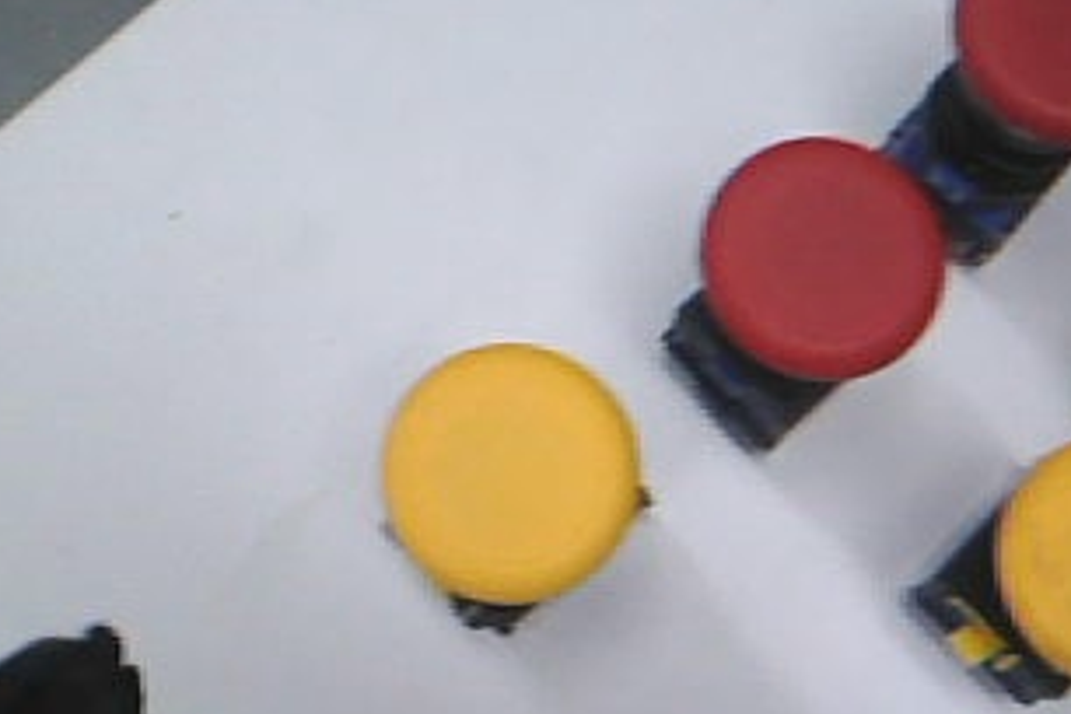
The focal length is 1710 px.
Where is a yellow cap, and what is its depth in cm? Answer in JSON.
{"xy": [512, 467], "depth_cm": 25.0}
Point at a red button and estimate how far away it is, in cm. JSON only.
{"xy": [824, 243], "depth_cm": 26.1}
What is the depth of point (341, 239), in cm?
33.1
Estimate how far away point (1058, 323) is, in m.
0.339
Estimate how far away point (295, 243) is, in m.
0.330
